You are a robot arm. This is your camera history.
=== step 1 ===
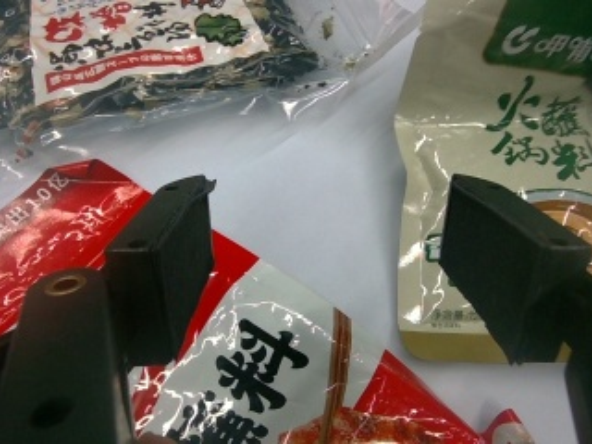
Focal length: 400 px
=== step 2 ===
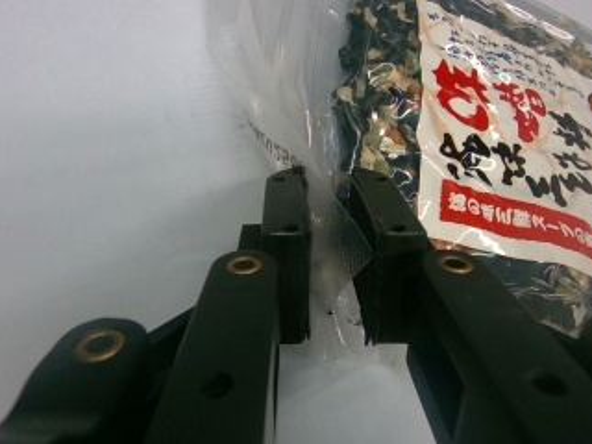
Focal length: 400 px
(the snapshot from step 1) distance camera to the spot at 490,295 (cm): 8.8
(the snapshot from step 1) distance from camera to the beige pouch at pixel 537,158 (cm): 17.1
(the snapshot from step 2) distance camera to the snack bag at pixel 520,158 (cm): 12.3
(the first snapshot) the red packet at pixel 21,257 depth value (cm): 15.6
